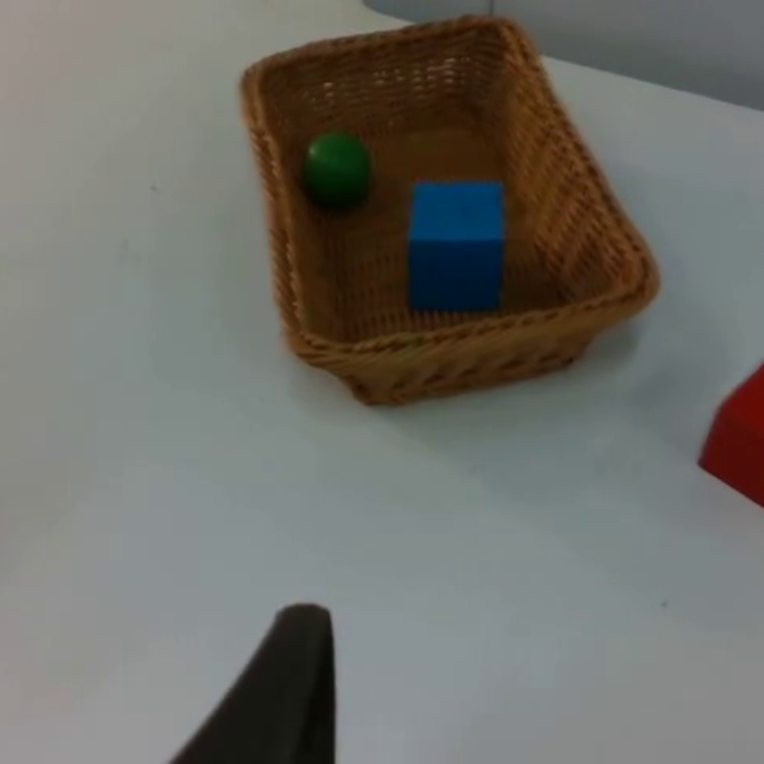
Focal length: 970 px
1. xyz of the green ball relative to the camera, in inches, axes x right, y forward, z up.
(-0.9, 23.0, 5.8)
